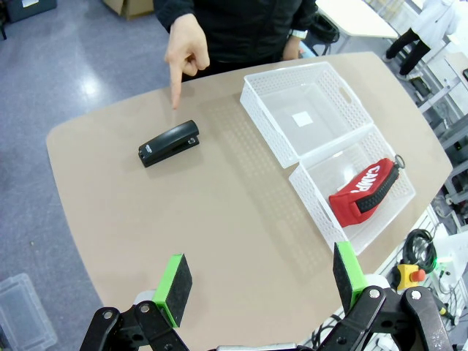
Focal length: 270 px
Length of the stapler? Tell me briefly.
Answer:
Best guess, 11.8 centimetres.
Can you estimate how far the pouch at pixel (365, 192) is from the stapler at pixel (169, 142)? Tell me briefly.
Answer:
Best guess: 39.0 centimetres.
